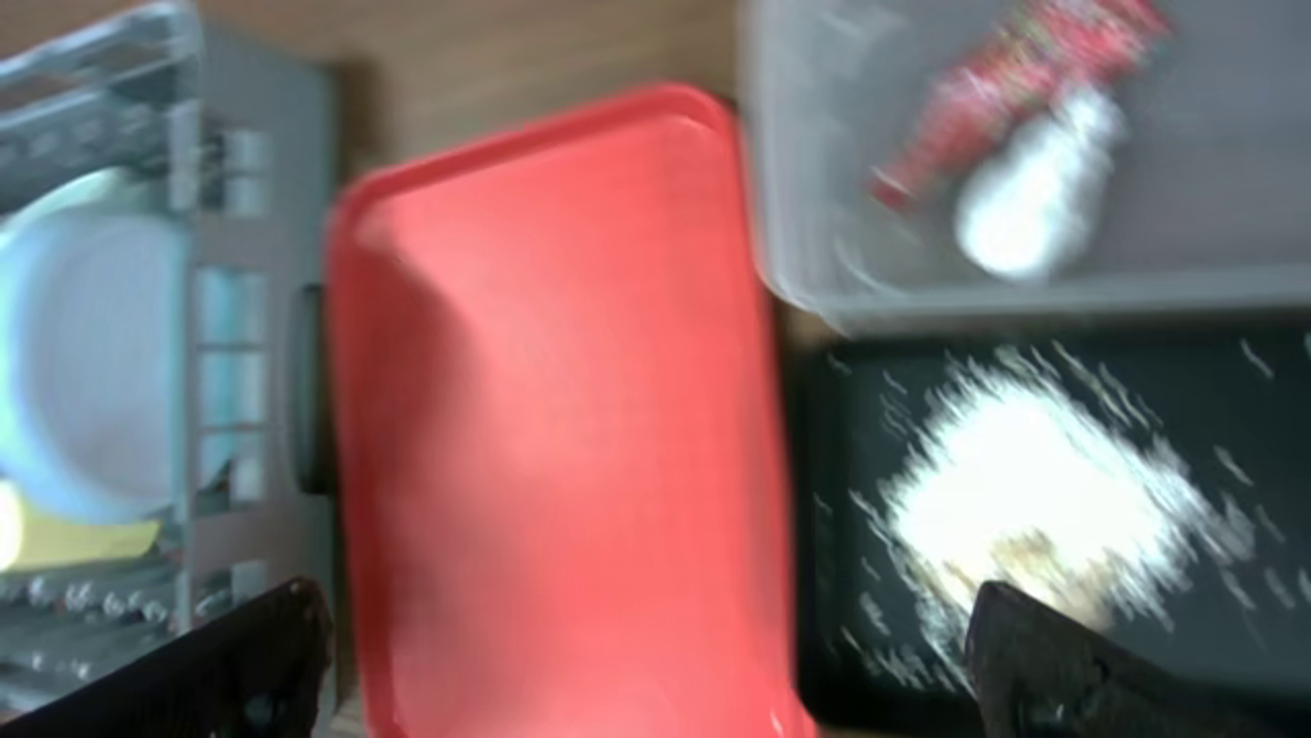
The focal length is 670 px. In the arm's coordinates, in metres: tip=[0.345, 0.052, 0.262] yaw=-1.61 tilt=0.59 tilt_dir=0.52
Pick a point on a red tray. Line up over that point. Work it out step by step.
Red tray: pixel (562, 433)
Spot straight below the gripper: (826, 466)
Offset right in the picture ≈ -0.157 m
Offset up in the picture ≈ 0.014 m
Picture right, in the arm's axes = (cos(yaw), sin(yaw)) = (cos(-1.61), sin(-1.61)) = (-0.039, -0.999)
Picture up, in the arm's axes = (-sin(yaw), cos(yaw)) = (0.999, -0.039)
Move = offset right × picture right + offset up × picture up = -0.157 × (-0.039, -0.999) + 0.014 × (0.999, -0.039) = (0.020, 0.156) m
New position = tip + move = (0.345, 0.052) + (0.020, 0.156) = (0.365, 0.208) m
Length of the move = √(0.020² + 0.156²) = 0.157 m
Lined up before the move (within 0.02 m)? 0.157 ≥ 0.02, so no
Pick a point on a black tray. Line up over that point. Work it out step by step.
Black tray: pixel (1221, 380)
Spot straight below the gripper: (826, 466)
Offset right in the picture ≈ 0.169 m
Offset up in the picture ≈ 0.044 m
Picture right, in the arm's axes = (cos(yaw), sin(yaw)) = (cos(-1.61), sin(-1.61)) = (-0.039, -0.999)
Picture up, in the arm's axes = (-sin(yaw), cos(yaw)) = (0.999, -0.039)
Move = offset right × picture right + offset up × picture up = 0.169 × (-0.039, -0.999) + 0.044 × (0.999, -0.039) = (0.037, -0.171) m
New position = tip + move = (0.345, 0.052) + (0.037, -0.171) = (0.382, -0.119) m
Length of the move = √(0.037² + (-0.171)²) = 0.175 m
Lined up before the move (within 0.02 m)? 0.175 ≥ 0.02, so no
